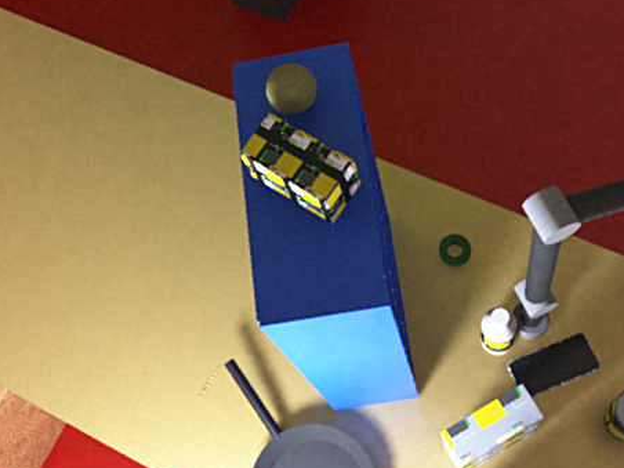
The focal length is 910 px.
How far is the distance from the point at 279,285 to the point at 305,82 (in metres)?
0.26

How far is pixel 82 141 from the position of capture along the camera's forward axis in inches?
80.64

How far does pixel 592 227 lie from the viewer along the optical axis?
2552mm

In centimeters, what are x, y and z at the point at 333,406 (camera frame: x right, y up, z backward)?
(4.0, -32.3, -171.6)

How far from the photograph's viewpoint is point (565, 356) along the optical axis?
1.71 m

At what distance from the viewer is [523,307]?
1.62 m

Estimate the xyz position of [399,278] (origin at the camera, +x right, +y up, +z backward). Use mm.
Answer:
(176, -88, -1824)

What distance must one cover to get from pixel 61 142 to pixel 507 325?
108.1 cm

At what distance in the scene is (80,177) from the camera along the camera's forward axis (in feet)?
6.62

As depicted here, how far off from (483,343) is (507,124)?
1139 millimetres

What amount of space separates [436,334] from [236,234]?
46.8 cm

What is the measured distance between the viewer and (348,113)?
119.9cm

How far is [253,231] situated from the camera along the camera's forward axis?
1.17 meters

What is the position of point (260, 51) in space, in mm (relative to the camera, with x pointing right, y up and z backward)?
(-168, 590, -2918)

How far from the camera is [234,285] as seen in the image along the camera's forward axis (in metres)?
1.88

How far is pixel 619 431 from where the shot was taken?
1591 mm
